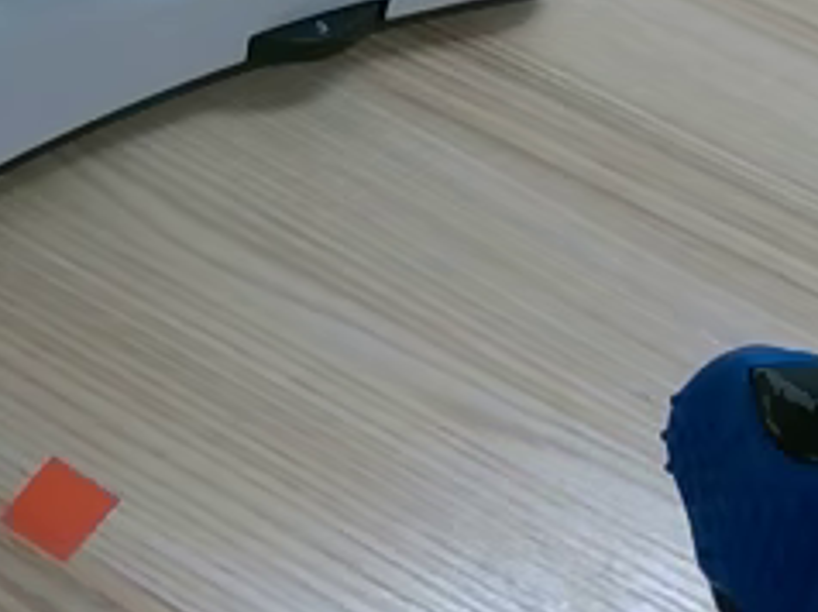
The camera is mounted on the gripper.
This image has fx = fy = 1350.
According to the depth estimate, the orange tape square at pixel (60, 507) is 11.8 in from the camera.
